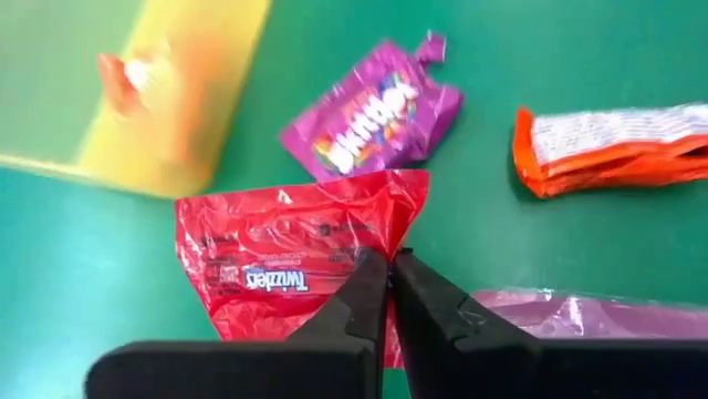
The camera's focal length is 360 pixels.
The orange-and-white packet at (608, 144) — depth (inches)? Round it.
About 6 inches

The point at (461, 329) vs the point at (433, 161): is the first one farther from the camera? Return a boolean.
False

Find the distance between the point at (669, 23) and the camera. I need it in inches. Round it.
About 6 inches

